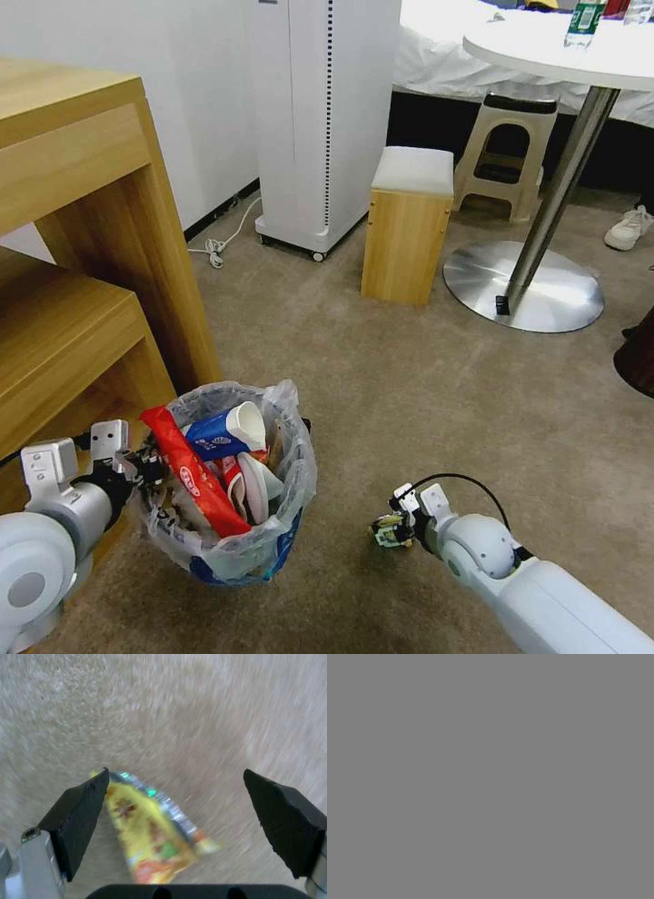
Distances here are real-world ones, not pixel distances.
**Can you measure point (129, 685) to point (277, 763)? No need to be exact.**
About 21 centimetres

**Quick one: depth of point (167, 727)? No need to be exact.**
About 21 centimetres

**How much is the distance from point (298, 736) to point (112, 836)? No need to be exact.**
About 26 centimetres

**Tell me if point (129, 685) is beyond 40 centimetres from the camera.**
No

